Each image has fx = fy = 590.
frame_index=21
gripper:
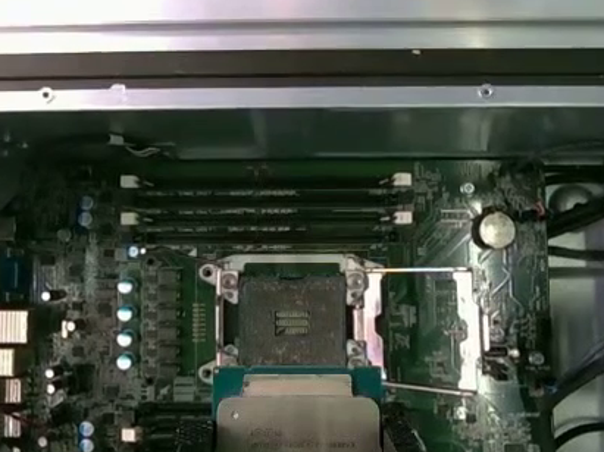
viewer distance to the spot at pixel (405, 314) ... 32.8 cm
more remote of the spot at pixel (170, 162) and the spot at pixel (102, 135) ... The spot at pixel (170, 162)
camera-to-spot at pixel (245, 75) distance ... 17.9 cm
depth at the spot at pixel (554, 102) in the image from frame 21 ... 18.3 cm
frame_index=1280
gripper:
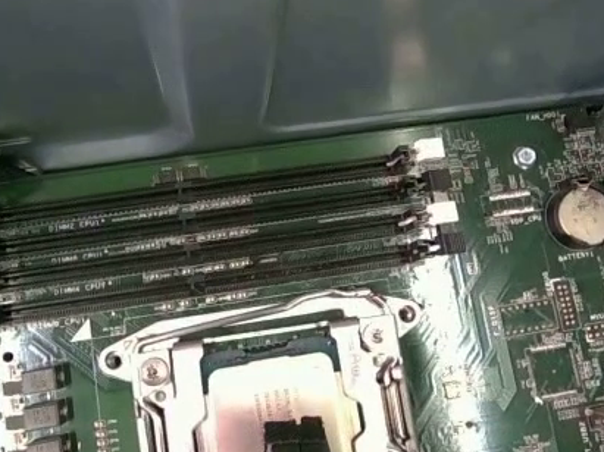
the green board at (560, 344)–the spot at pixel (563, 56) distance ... 9.3 cm
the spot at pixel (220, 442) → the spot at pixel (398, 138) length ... 11.4 cm
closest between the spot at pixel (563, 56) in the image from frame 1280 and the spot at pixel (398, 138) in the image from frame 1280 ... The spot at pixel (563, 56) in the image from frame 1280
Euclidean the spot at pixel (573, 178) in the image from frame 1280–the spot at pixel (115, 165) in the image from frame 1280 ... 15.5 cm
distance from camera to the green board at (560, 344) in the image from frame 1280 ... 19.9 cm
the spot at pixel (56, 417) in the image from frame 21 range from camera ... 30.8 cm
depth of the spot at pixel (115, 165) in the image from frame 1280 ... 18.8 cm
